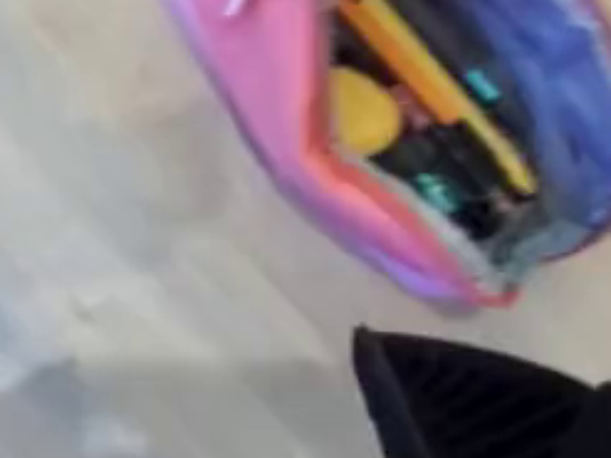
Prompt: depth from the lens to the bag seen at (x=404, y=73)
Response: About 40.1 centimeters.

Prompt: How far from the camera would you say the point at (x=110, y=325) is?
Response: About 40.4 centimeters.

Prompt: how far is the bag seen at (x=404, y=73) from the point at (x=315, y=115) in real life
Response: About 6.4 centimeters.

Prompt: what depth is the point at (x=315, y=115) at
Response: About 35.5 centimeters.

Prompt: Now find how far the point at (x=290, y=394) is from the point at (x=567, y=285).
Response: About 13.8 centimeters.

